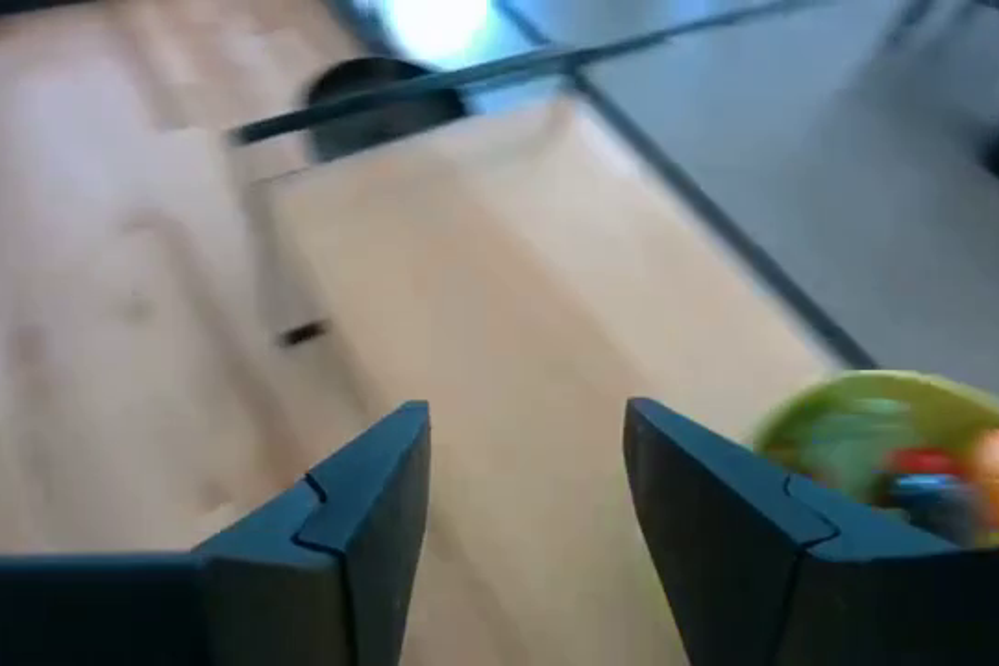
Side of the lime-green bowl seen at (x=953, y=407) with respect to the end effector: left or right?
right
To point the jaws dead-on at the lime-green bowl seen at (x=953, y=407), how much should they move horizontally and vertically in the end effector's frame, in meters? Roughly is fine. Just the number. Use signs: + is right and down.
[0.14, 0.04]
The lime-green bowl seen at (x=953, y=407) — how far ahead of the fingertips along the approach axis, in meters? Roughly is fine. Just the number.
0.08
